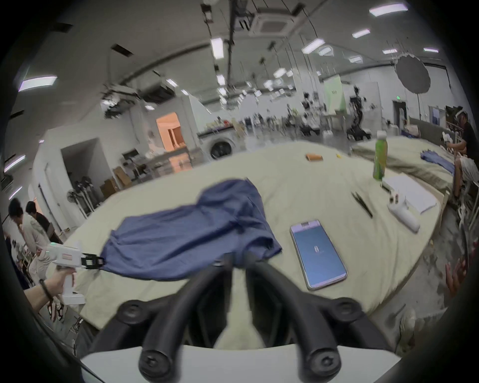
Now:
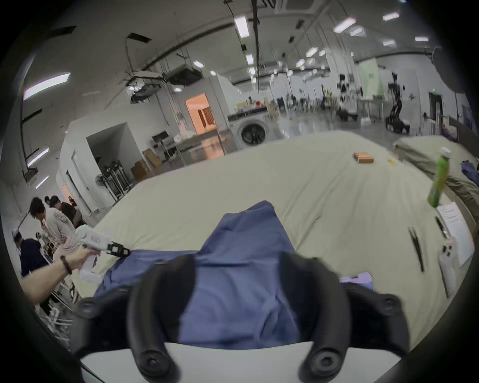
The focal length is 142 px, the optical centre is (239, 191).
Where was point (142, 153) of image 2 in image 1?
[112, 170]
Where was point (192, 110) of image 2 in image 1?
[162, 130]
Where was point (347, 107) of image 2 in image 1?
[311, 122]
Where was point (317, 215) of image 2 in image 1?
[272, 194]
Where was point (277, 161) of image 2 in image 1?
[241, 166]
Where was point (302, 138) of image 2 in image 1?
[263, 149]
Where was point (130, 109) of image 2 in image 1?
[103, 124]
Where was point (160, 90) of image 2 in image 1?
[134, 107]
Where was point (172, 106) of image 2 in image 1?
[143, 124]
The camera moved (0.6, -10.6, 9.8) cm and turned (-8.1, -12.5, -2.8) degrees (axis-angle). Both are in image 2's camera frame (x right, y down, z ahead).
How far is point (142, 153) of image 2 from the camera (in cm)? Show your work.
Same point in image 1: (112, 170)
Lens distortion: too large to triangulate
Estimated depth ≈ 469.1 cm
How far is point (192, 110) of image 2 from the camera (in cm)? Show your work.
Same point in image 1: (162, 130)
Lens distortion: too large to triangulate
Estimated depth ≈ 621.7 cm
